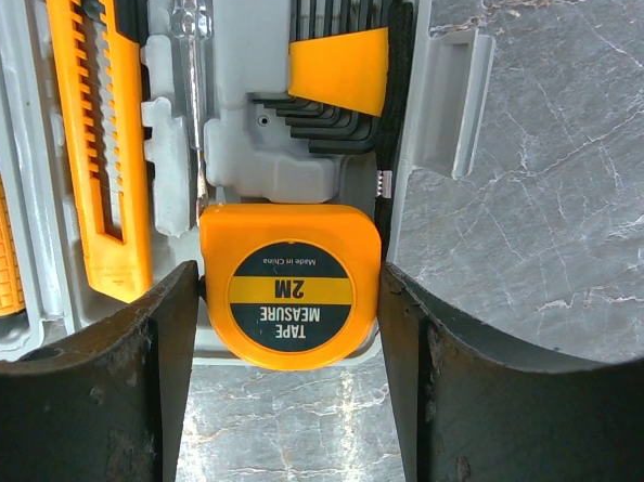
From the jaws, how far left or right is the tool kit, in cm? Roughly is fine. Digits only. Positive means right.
-2
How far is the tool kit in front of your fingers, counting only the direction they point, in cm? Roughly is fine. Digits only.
3
